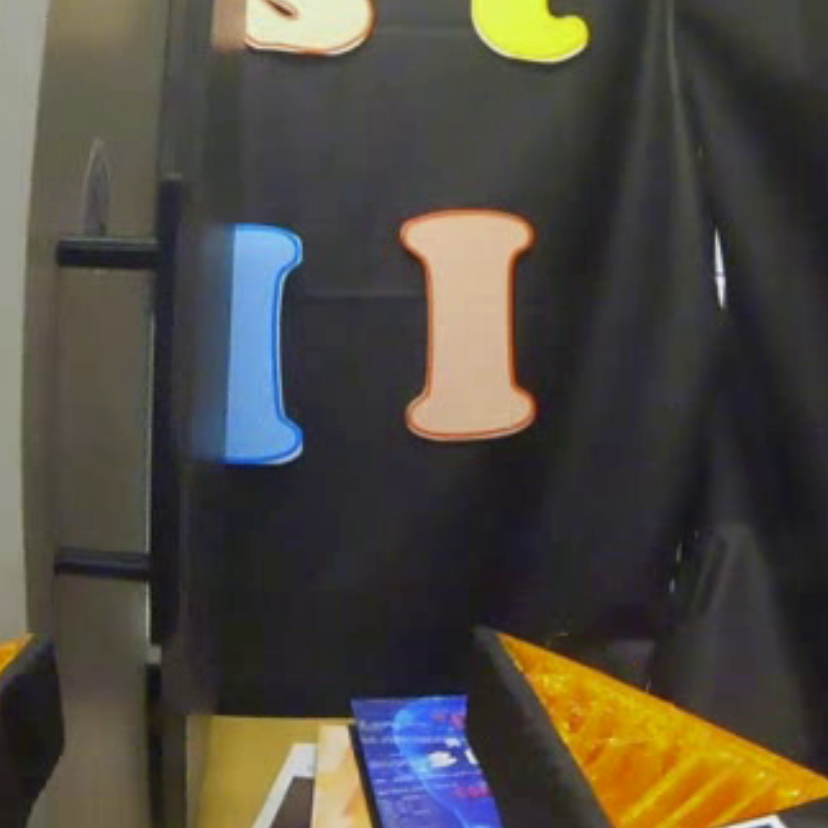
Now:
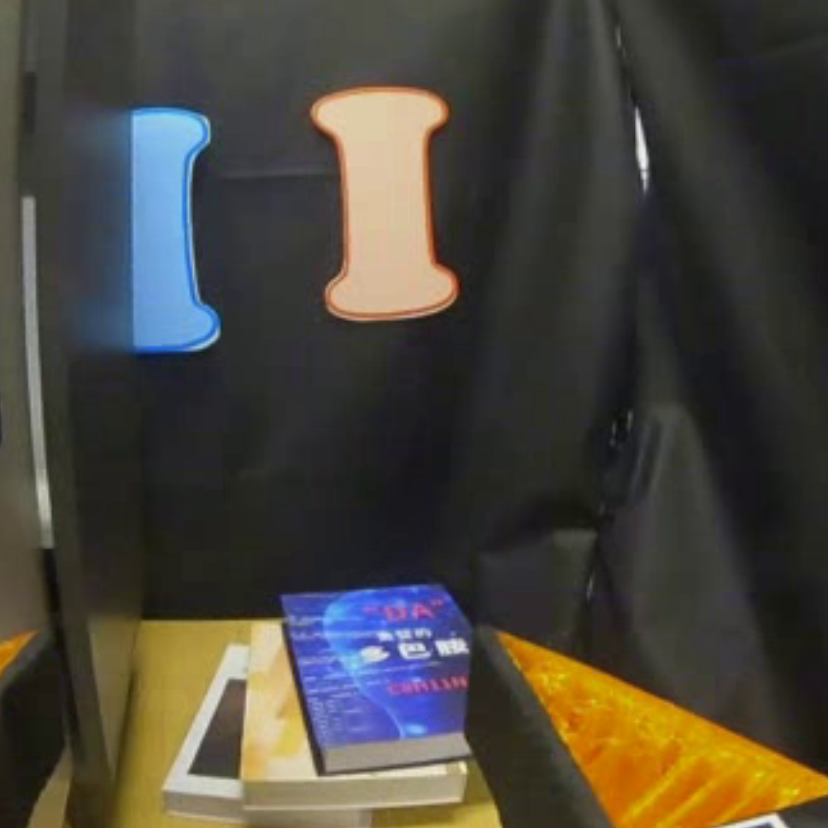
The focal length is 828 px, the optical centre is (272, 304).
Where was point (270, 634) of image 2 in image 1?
[338, 735]
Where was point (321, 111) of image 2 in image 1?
[410, 233]
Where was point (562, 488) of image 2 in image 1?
[627, 601]
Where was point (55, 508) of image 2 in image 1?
[165, 629]
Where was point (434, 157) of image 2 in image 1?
[518, 281]
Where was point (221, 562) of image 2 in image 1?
[294, 665]
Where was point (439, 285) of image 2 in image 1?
[518, 407]
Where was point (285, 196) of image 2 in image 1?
[373, 316]
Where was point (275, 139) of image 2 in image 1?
[364, 260]
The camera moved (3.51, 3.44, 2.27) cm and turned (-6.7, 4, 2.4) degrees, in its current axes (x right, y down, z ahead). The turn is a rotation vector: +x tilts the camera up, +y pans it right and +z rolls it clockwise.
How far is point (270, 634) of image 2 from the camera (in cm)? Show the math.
In image 1: (338, 735)
Lens distortion: too large to triangulate
Estimated depth ≈ 82.1 cm
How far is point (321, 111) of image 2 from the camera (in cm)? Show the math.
In image 1: (410, 233)
Lens distortion: too large to triangulate
Estimated depth ≈ 97.2 cm
